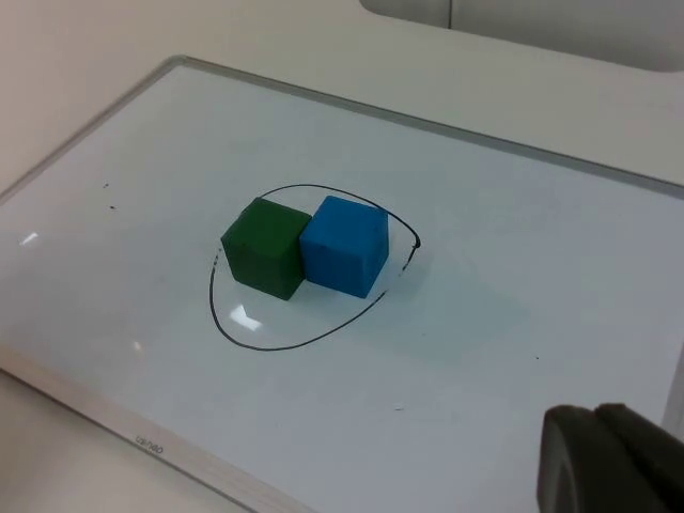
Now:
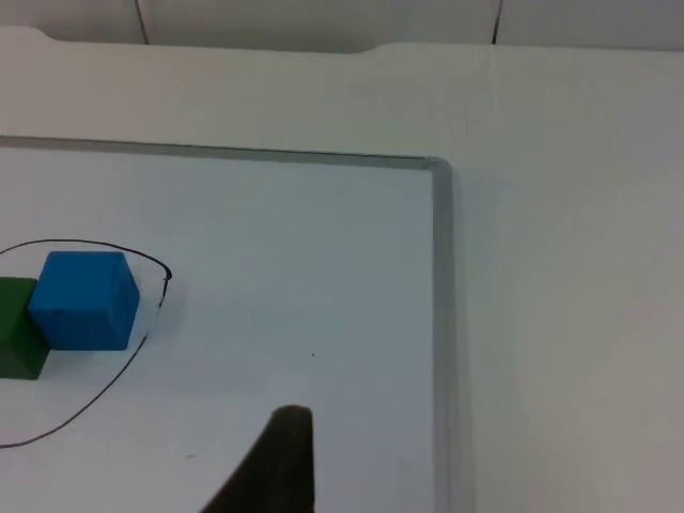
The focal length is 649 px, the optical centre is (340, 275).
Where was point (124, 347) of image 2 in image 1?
[364, 296]
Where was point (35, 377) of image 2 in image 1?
[287, 299]
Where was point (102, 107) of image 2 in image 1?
[397, 80]
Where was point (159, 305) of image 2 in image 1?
[403, 268]
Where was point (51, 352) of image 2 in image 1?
[304, 281]
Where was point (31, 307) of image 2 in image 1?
[302, 237]
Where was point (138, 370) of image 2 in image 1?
[371, 319]
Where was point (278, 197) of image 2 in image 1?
[541, 197]
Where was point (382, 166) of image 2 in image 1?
[663, 192]
